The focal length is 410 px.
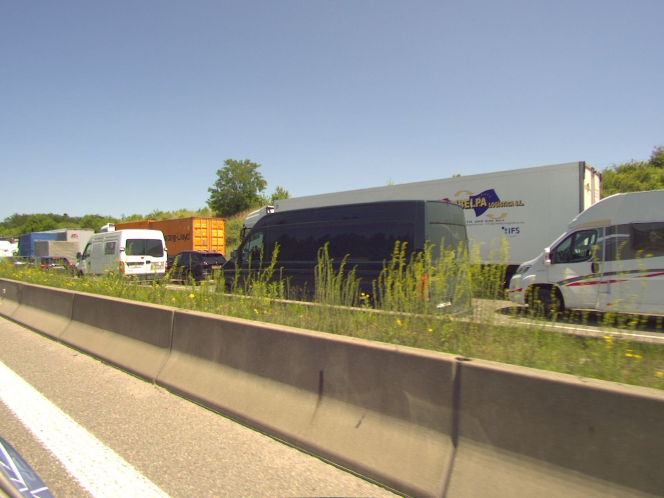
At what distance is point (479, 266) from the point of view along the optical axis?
3798 millimetres

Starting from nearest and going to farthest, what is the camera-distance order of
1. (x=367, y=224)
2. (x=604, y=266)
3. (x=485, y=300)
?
(x=485, y=300) → (x=367, y=224) → (x=604, y=266)

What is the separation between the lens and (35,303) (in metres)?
8.58

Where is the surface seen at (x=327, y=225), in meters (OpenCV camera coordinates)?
(-0.08, -0.47, 8.44)

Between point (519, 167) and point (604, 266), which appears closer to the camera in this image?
point (604, 266)

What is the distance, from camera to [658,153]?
101ft

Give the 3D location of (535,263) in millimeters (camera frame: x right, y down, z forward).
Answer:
(4835, 342, 9784)

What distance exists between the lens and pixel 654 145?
30713mm

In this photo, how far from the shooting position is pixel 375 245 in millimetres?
7533

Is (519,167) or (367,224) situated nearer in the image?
(367,224)

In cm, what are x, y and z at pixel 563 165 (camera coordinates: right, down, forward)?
(674, -236, 1200)

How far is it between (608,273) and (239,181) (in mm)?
48284

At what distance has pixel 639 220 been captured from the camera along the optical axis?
320 inches

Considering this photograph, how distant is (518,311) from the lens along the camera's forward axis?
3.02 m

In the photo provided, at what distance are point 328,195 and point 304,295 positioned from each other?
9.97 metres

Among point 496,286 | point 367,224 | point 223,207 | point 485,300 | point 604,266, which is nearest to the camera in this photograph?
point 485,300

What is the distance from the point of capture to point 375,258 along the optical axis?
755 cm

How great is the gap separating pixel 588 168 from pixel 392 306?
8.13 metres

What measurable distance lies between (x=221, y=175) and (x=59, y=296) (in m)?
48.7

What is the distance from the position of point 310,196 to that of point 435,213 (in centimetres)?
1242

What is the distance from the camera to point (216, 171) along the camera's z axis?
5502 centimetres

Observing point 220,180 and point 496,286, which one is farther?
point 220,180

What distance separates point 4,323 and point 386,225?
27.5 feet
